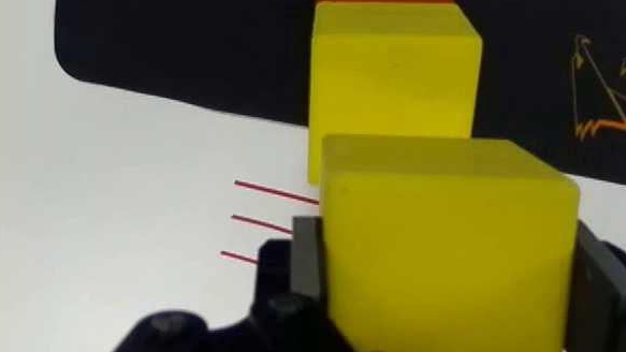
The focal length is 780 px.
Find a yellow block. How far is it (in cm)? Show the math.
Location: (394, 50)
Edge pixels: (311, 92), (476, 94)
Apparent size = √((476 - 311)² + (94 - 92)²) = 165 px
Real size ≈ 4.7 cm
Depth = focal length × real size / apparent size = 780 × 4.7 / 165 = 22.2 cm
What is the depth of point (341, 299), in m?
0.161
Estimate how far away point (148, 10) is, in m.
0.435
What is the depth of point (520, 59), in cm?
43.6
